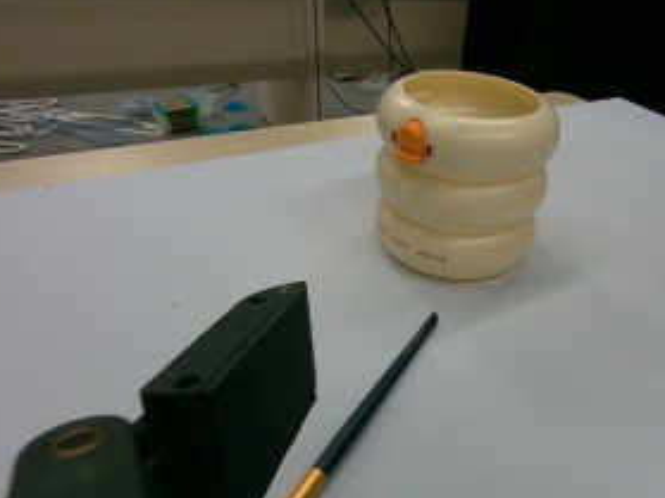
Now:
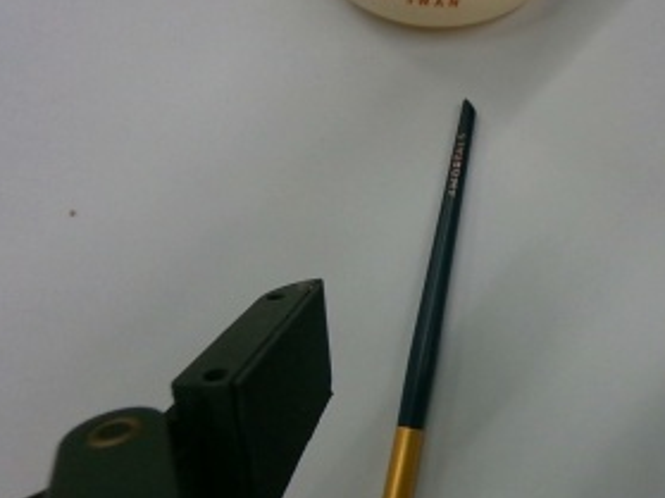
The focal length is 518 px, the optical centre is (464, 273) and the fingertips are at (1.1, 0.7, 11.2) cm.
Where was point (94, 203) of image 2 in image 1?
[188, 303]
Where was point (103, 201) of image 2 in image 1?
[195, 303]
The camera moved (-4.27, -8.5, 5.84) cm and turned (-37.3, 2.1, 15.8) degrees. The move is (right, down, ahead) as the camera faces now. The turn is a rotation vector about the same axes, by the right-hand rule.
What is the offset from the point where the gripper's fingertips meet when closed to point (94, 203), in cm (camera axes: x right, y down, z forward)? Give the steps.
Same point in image 1: (188, 303)
Lens distortion: small
With the camera's turn undone = (188, 303) rotated by (37.3, -2.1, -15.8) degrees = (91, 27)
Parallax in y = 27 − 203 = -176 px
Pixels from centre = 27 − 273 = -246 px
Depth = (focal length × move down − pixels from centre × move ahead) ÷ parallax = (518 × (-8.5) − (-246) × 5.84) ÷ (-176) = (-4403 − (-1436.64)) ÷ (-176) = -2966.36 ÷ (-176) = 16.9 cm
Right of the camera ≈ -12.3 cm
Down from the camera ≈ -2.3 cm
Offset = (right, down, depth) − fingertips = (-12.3, -2.3, 16.9) − (1.1, 0.7, 11.2) = (-13.4, -3.0, 5.7) cm
Is that point where the fingertips would close? no
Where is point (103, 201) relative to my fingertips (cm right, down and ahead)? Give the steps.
Same point in image 1: (195, 303)
Lens distortion: small
With the camera's turn undone = (195, 303) rotated by (37.3, -2.1, -15.8) degrees = (98, 25)
Parallax in y = 25 − 201 = -176 px
Pixels from centre = 25 − 273 = -248 px
Depth = (focal length × move down − pixels from centre × move ahead) ÷ parallax = (518 × (-8.5) − (-248) × 5.84) ÷ (-176) = (-4403 − (-1448.32)) ÷ (-176) = -2954.68 ÷ (-176) = 16.8 cm
Right of the camera = (x − centre x) × depth ÷ focal length = (103 − 464) × 16.8 ÷ 518 = -11.7 cm
Down from the camera = (y − centre y) × depth ÷ focal length = (201 − 273) × 16.8 ÷ 518 = -2.3 cm
Offset = (right, down, depth) − fingertips = (-11.7, -2.3, 16.8) − (1.1, 0.7, 11.2) = (-12.8, -3.0, 5.6) cm
Is that point where the fingertips would close? no
